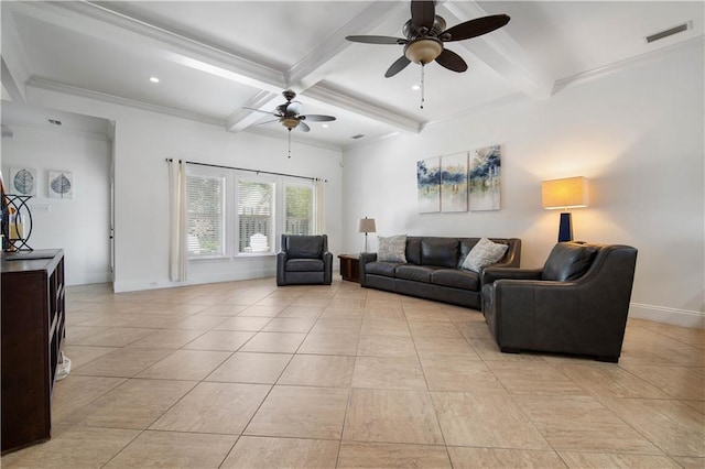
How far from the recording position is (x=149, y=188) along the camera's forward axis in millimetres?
5184

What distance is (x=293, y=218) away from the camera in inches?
278

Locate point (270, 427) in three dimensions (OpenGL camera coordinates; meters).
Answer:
(-0.42, -1.00, -1.58)

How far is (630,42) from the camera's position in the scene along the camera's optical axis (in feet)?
10.8

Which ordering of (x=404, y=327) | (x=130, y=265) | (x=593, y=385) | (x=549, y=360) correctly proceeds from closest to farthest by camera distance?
(x=593, y=385), (x=549, y=360), (x=404, y=327), (x=130, y=265)

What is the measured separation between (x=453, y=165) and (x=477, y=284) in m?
2.35

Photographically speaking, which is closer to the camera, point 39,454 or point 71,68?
point 39,454

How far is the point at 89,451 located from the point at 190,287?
14.2ft

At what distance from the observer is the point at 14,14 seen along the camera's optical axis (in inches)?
114

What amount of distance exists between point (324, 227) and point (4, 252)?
211 inches

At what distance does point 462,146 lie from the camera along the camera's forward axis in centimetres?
527

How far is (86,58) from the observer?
12.1 feet

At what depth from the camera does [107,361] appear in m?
2.37

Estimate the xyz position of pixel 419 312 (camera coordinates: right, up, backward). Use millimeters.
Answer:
(842, -981, -3863)

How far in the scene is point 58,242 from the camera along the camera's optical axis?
18.6 ft

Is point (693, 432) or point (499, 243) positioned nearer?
point (693, 432)

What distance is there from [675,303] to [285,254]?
5.34 m

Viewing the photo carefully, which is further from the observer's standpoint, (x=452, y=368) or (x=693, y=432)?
(x=452, y=368)

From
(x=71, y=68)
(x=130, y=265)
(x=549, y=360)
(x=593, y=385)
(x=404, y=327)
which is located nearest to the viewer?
(x=593, y=385)

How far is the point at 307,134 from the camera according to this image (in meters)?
6.70

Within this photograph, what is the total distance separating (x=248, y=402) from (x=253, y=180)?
5.30 meters

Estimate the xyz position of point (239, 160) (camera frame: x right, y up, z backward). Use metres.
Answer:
(-2.30, 1.51, -6.22)

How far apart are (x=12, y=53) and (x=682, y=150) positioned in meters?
7.44
